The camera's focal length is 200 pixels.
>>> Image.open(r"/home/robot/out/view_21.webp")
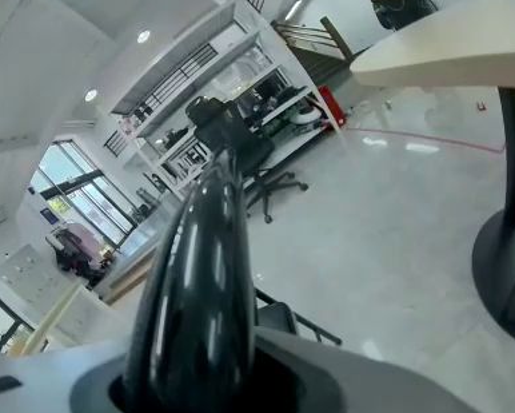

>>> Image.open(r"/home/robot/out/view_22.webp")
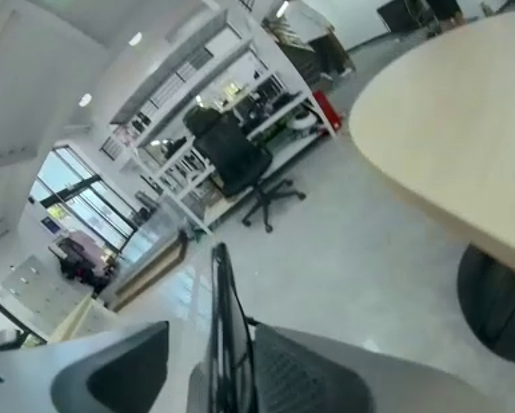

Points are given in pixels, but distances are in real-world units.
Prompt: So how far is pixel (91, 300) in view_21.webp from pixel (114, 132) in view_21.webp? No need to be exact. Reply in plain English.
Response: Around 827 cm, point to point.

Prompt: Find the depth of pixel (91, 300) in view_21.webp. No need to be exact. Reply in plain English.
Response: Roughly 114 cm from the viewpoint.

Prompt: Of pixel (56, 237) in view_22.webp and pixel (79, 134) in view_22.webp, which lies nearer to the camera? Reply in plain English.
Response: Pixel (56, 237) in view_22.webp is the nearer one.

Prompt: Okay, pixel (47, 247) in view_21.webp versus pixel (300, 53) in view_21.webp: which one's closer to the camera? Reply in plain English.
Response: Pixel (47, 247) in view_21.webp, it seems.

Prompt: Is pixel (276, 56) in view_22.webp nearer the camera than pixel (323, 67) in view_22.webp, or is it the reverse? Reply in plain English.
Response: pixel (276, 56) in view_22.webp

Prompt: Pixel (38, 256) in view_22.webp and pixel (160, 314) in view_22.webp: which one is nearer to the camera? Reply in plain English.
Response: Pixel (160, 314) in view_22.webp, by the look of it.

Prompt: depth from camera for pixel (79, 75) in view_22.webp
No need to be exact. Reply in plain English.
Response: About 181 cm from the camera.

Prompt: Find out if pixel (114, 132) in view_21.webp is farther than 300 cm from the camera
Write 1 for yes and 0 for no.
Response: 1

